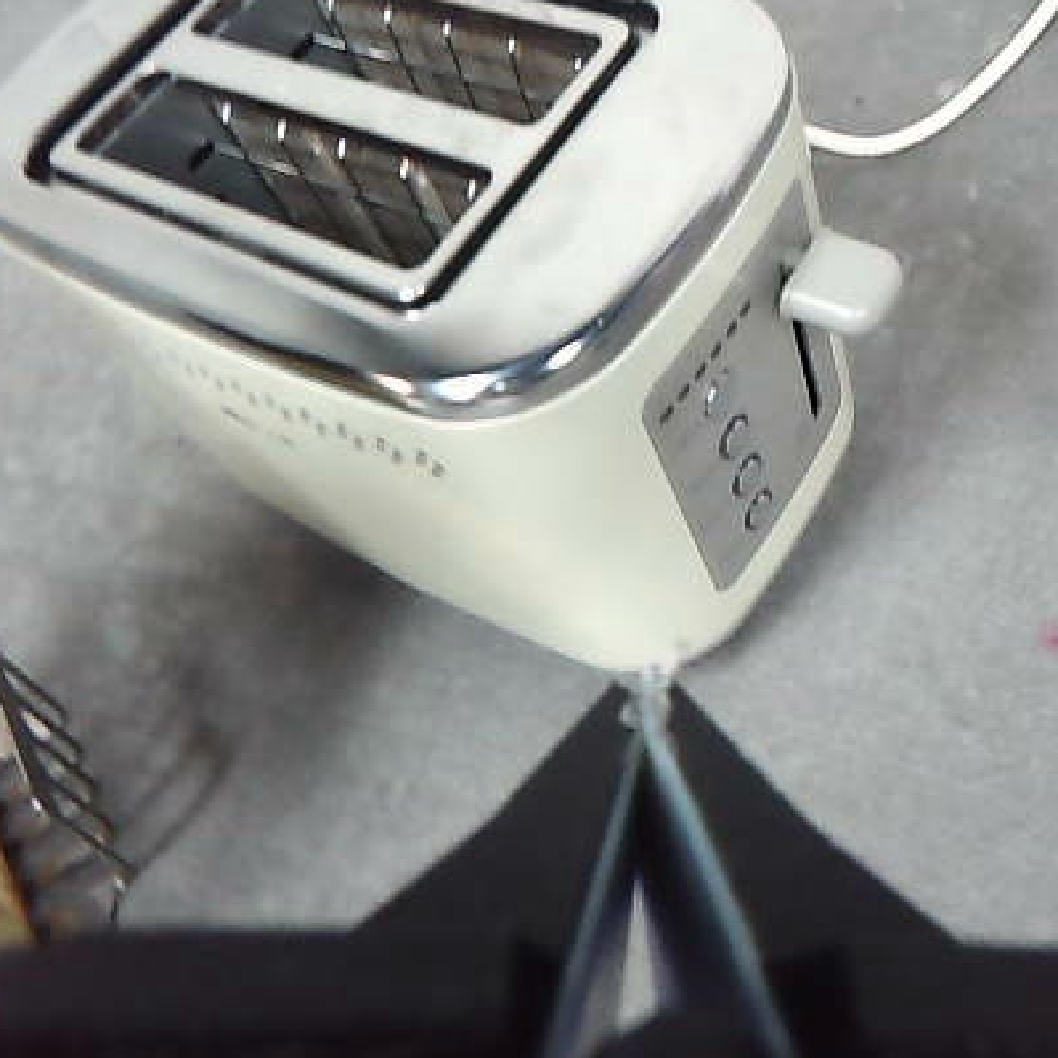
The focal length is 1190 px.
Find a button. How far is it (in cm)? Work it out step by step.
Position in the image: (839, 282)
Edges: (797, 270), (895, 303)
Span in pixels = √((895 − 797)² + (303 − 270)²) = 103 px
Real span ≈ 2.8 cm
Distance from the camera = focal length × real span / span in pixels = 1190 × 2.8 / 103 = 32.3 cm
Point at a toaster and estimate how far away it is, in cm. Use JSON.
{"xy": [460, 293], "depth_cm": 28.8}
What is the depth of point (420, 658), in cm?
45.1
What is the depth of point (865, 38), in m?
0.57
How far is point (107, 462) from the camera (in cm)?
54.1
